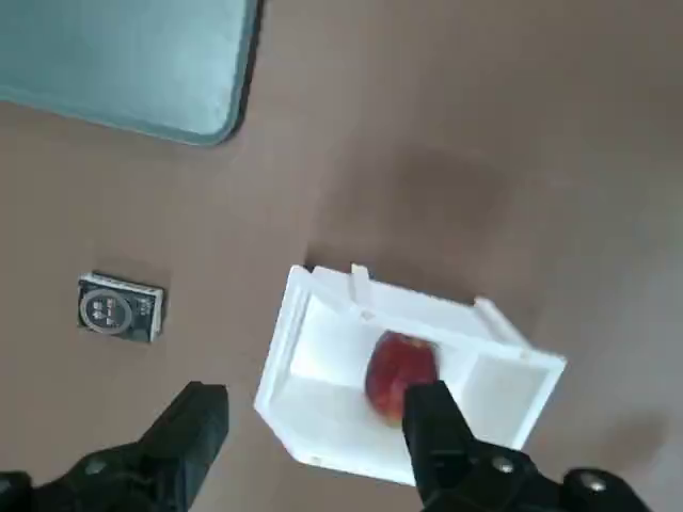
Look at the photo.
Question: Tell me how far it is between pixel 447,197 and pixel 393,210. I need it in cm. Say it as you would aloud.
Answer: Five centimetres.

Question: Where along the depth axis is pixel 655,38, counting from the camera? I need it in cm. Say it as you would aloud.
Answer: Thirty-six centimetres.

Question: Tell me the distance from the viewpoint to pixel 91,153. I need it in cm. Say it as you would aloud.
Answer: Thirty-eight centimetres.

